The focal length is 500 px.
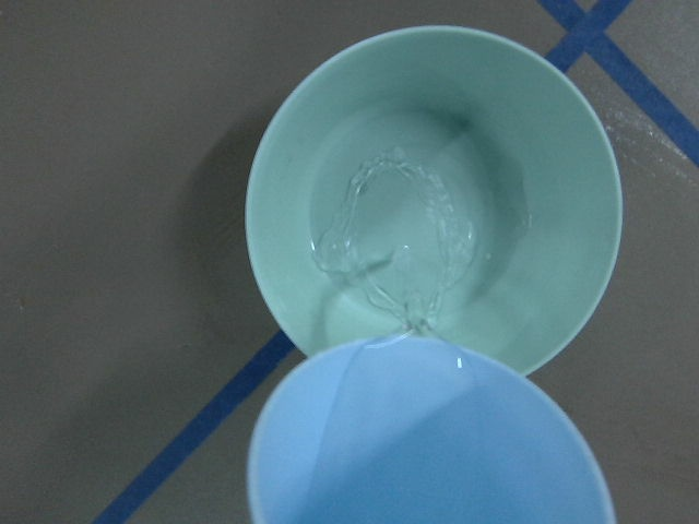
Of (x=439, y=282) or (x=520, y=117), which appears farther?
(x=439, y=282)

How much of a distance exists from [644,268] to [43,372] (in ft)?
0.82

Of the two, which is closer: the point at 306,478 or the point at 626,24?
the point at 306,478

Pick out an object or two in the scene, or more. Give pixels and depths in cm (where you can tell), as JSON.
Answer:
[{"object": "bowl", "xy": [273, 163], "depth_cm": 16.3}, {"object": "cup", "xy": [426, 437]}]

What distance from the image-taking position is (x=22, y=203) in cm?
20.1

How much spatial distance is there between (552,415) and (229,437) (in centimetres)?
13.3

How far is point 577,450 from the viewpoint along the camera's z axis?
0.473 ft

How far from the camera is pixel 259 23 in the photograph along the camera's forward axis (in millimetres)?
193

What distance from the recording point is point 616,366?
210 millimetres

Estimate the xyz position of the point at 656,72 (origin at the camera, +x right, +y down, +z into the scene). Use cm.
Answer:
(12.0, -7.3, 19.6)

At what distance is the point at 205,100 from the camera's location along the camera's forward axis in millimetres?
196

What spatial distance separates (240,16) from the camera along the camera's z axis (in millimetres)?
193

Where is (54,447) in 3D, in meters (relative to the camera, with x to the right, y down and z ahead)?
(-0.125, 0.079, 0.212)

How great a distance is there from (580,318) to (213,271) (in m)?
0.14

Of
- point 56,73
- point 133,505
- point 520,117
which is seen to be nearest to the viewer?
point 520,117

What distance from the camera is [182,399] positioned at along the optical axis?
0.21 metres

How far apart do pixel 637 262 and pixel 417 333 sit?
9.4 cm

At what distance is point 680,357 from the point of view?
209mm
